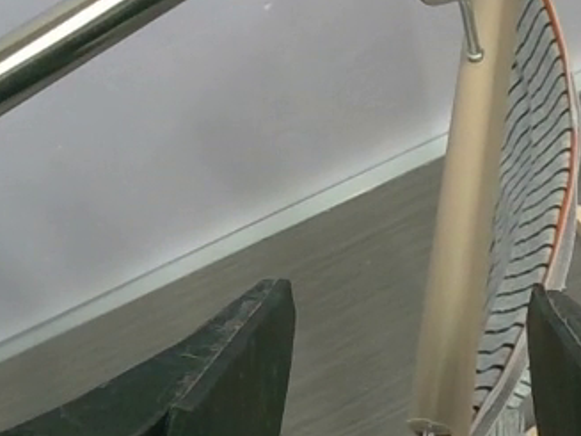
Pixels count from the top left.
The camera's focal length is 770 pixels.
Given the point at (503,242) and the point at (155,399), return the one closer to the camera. Should be the point at (155,399).
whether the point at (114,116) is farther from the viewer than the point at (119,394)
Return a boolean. true
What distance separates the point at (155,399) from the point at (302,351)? ~620 mm
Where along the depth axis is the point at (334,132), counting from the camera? Roughly 725 mm.
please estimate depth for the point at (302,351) 700 mm, roughly.
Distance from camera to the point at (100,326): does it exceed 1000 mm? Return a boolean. false
